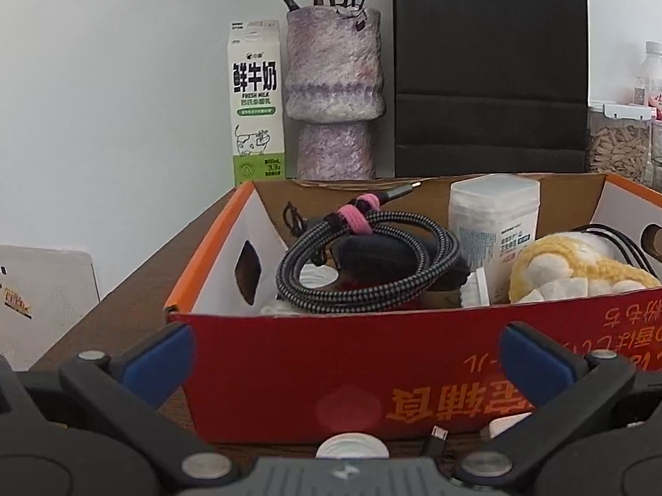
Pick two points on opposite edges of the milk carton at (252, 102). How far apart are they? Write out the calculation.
True size: about 6.9 cm
Edges: (231, 103), (282, 101)
Apparent size = sqrt((282 - 231)^2 + (103 - 101)^2) = 51 px
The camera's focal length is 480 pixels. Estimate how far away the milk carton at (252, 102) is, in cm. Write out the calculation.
Depth = focal length * true size / apparent size = 480 * 6.9 / 51 = 64.9 cm
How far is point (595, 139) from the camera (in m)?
0.587
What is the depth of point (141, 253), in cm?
82.5
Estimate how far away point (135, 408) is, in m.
0.072
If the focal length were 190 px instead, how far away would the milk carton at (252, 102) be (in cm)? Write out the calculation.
Depth = focal length * true size / apparent size = 190 * 6.9 / 51 = 25.7 cm
